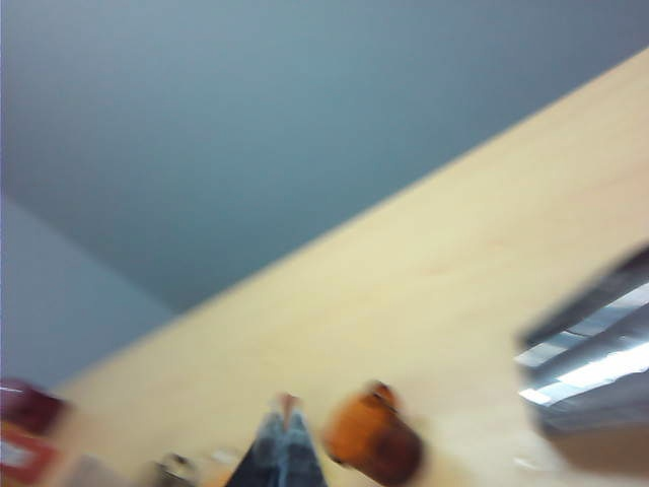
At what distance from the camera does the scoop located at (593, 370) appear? ~0.30 metres
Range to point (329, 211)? ~2.06 metres
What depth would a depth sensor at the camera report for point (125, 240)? ~2.43 metres
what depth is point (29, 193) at ~2.27 metres
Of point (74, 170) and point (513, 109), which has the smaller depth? point (513, 109)
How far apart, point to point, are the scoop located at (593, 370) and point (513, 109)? ~1.49 metres
